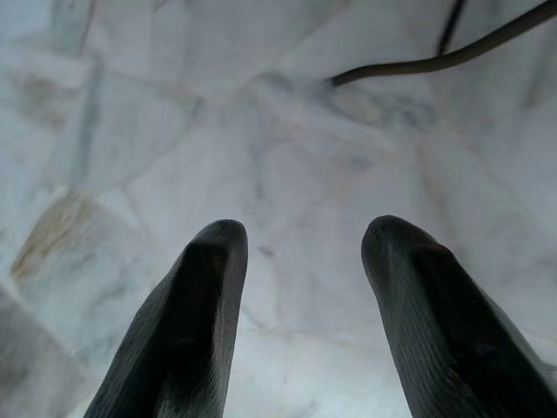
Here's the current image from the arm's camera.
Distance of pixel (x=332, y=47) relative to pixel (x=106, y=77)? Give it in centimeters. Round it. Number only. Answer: 58
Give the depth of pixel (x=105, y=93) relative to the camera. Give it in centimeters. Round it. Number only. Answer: 91
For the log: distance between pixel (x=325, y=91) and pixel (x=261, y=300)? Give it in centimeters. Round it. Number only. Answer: 49
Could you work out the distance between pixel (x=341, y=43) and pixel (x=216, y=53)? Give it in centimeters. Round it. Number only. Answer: 30
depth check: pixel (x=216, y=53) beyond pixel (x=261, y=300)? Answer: yes
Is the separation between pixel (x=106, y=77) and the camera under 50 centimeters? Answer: no
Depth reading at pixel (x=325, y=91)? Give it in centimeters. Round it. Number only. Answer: 81
